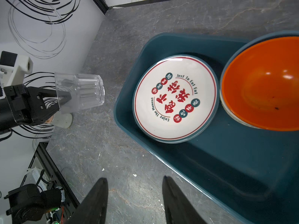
I'd like the distance from the camera to the cork-topped jar @ (62, 120). (in cm)
roughly 47.5 cm

Distance, the spot at (256, 214) to the spot at (55, 199)? (in cm)
roughly 51.8 cm

Can you tell how far the orange bowl @ (273, 83) is from the camera? (in cm)
roughly 20.6 cm

How far does the camera sit from the dark teal plastic bin @ (211, 164)? (in cm)
roughly 27.3 cm

Given the spot at (256, 214) and the spot at (143, 78), return the one closer to the camera.
the spot at (256, 214)

Please report the distance between the lens and the spot at (26, 212). (in cm)
roughly 30.1 cm

From the camera, how far is the spot at (55, 199)? (in cm)
roughly 38.4 cm

